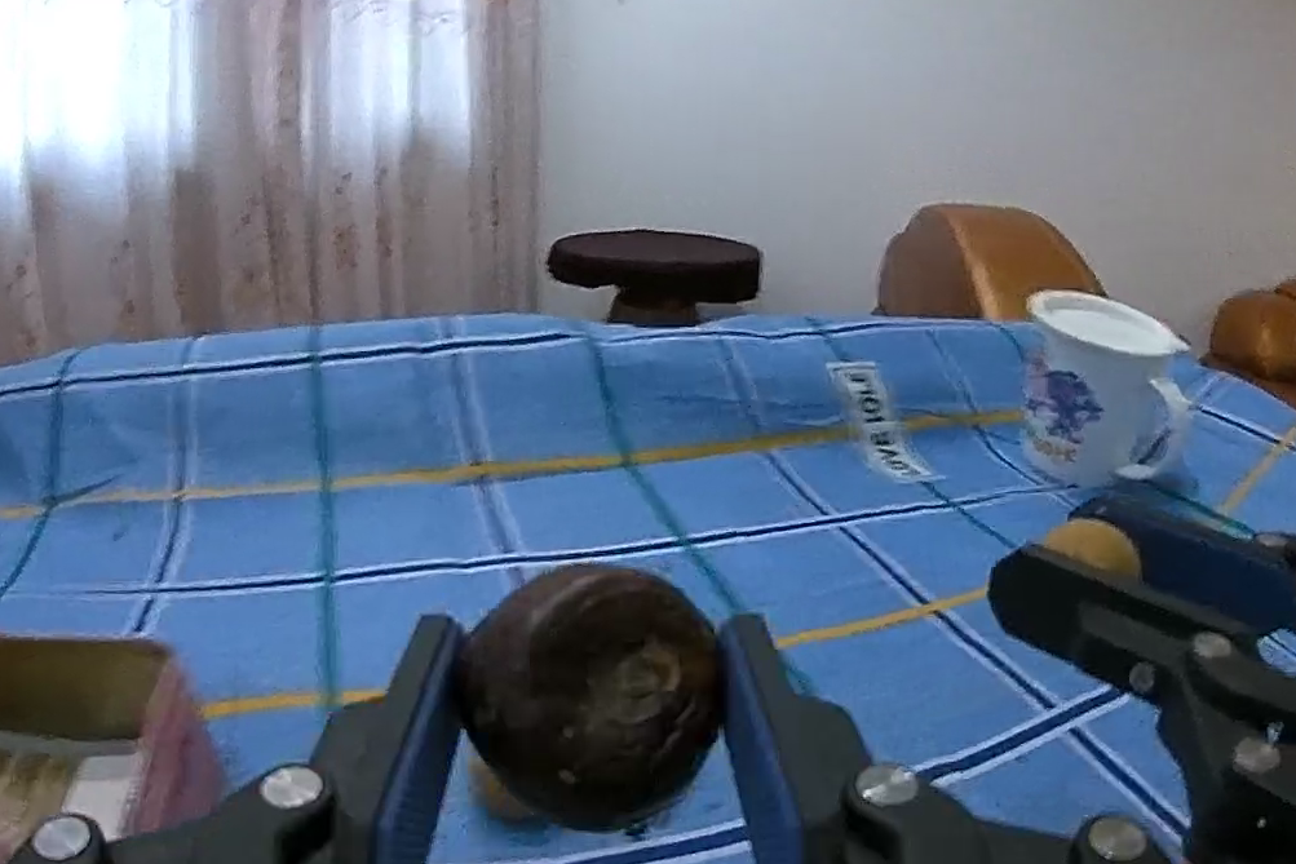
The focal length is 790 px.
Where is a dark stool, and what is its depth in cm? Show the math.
Pixel: (653, 273)
Edges: (547, 272), (760, 285)
Span in the image = √((760 − 547)² + (285 − 272)²) = 213 px
True span ≈ 58.0 cm
Depth = focal length × true span / span in the image = 790 × 58.0 / 213 = 215.1 cm
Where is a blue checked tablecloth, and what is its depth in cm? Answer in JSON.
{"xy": [381, 513], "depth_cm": 36.0}
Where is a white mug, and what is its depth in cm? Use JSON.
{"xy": [1098, 393], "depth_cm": 37.7}
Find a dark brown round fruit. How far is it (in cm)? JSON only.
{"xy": [593, 698], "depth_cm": 10.1}
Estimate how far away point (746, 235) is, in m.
2.467
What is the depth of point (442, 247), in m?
2.074
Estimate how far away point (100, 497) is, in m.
0.350
